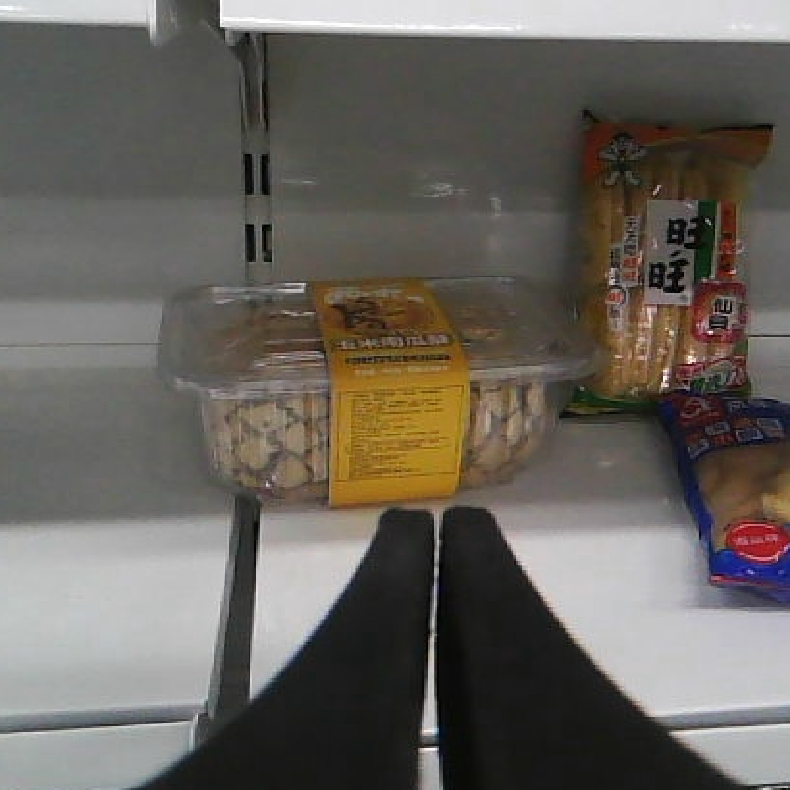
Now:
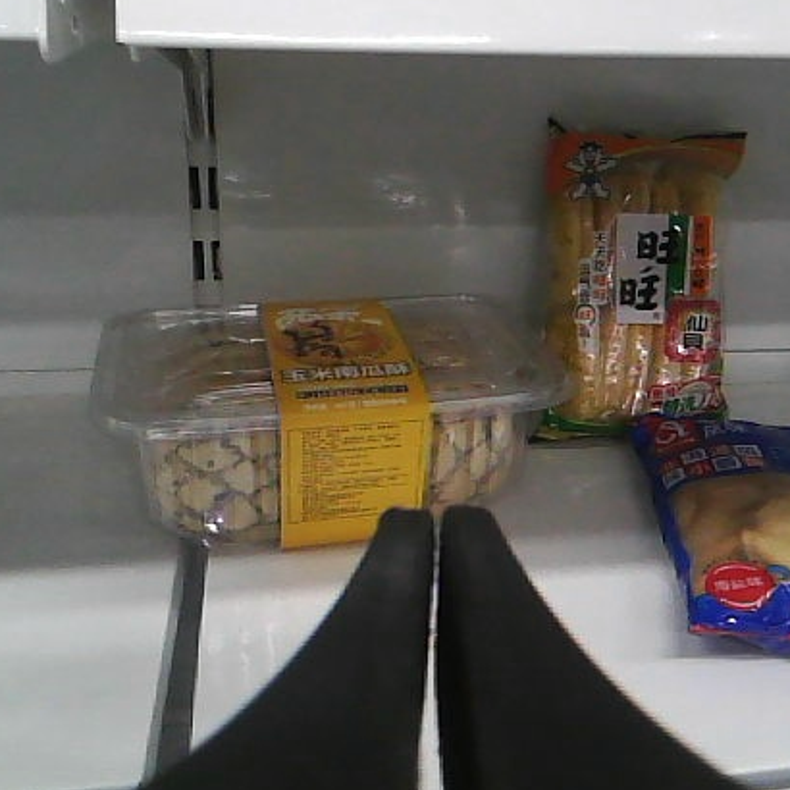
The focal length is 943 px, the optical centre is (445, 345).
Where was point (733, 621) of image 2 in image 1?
[751, 572]
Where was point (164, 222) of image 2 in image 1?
[220, 206]
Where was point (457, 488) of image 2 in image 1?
[493, 453]
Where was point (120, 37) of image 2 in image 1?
[222, 23]
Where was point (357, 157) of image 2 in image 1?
[401, 145]
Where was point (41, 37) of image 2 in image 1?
[151, 24]
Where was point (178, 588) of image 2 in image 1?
[235, 539]
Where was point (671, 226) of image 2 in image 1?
[699, 213]
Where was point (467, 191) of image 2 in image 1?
[504, 179]
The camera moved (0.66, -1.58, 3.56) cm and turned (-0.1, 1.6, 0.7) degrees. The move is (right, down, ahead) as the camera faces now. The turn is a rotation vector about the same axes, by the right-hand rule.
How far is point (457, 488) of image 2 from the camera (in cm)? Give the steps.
In image 1: (493, 453)
Lens distortion: small
Corrected for the turn = (493, 453) rotated by (0.1, -1.6, -0.7) degrees = (468, 451)
Shift in y = 451 − 488 = -37 px
Pixels from centre = 451 − 345 = 106 px
Depth = (focal length × move down − pixels from centre × move ahead) ÷ shift = (943 × (-1.58) − 106 × 3.56) ÷ (-37) = (-1489.94 − 377.36) ÷ (-37) = -1867.3 ÷ (-37) = 50.5 cm
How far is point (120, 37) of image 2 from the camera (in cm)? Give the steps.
In image 1: (222, 23)
Lens distortion: small
Corrected for the turn = (222, 23) rotated by (0.1, -1.6, -0.7) degrees = (190, 22)
Shift in x = 190 − 120 = 70 px
Pixels from centre = 190 − 445 = -255 px
Depth = (focal length × move right − pixels from centre × move ahead) ÷ shift = (943 × 0.66 − (-255) × 3.56) ÷ 70 = (622.38 − (-907.8)) ÷ 70 = 1530.18 ÷ 70 = 21.9 cm
